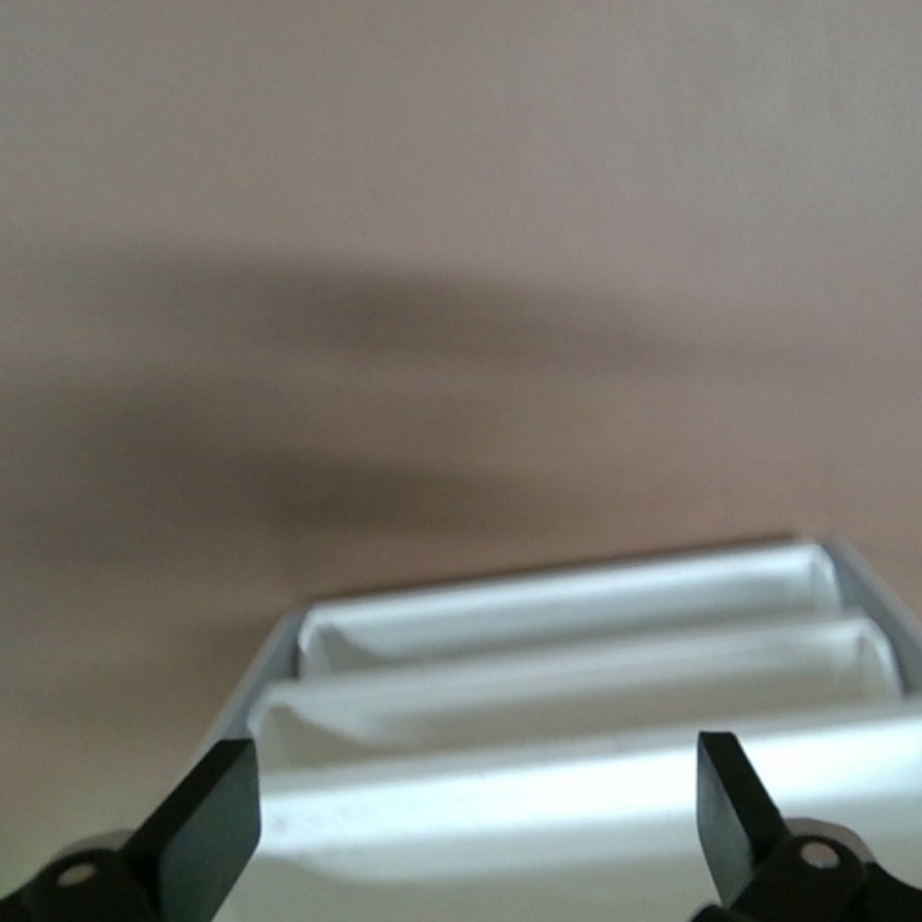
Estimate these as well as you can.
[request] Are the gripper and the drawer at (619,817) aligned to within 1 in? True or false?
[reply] false
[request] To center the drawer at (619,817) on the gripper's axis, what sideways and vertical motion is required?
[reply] right 40 mm, down 56 mm
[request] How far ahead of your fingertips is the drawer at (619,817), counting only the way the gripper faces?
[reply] 70 mm
